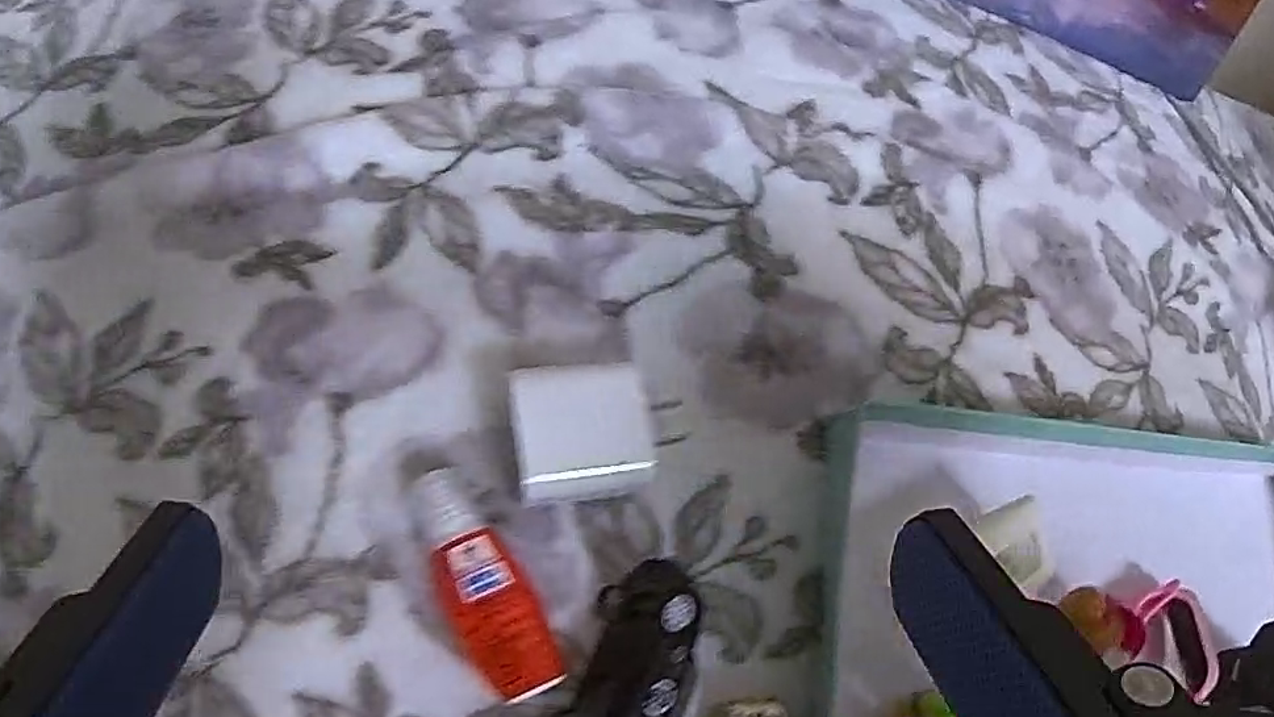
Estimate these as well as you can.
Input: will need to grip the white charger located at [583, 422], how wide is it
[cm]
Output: 4.4 cm
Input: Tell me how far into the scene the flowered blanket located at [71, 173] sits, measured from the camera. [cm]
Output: 29.8 cm
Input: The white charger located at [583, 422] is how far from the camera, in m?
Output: 0.246 m
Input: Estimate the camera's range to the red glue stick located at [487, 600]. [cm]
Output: 22.3 cm
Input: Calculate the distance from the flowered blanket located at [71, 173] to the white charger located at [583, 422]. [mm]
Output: 236 mm
